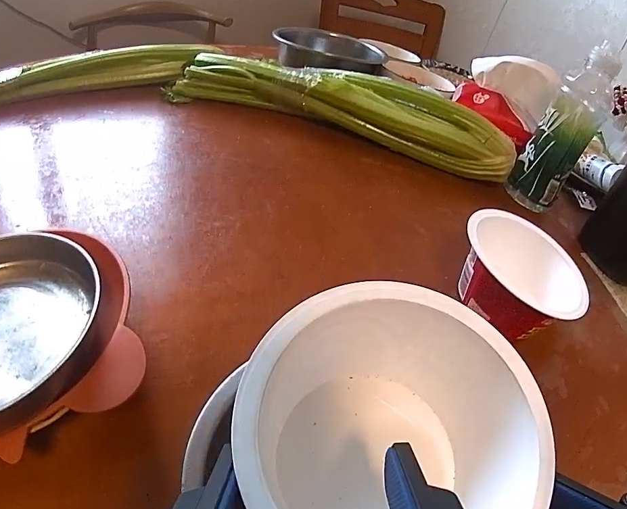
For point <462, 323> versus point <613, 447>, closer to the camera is point <462, 323>.
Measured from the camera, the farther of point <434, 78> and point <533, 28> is point <533, 28>.
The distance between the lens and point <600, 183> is 53 cm.
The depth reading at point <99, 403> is 15 cm.
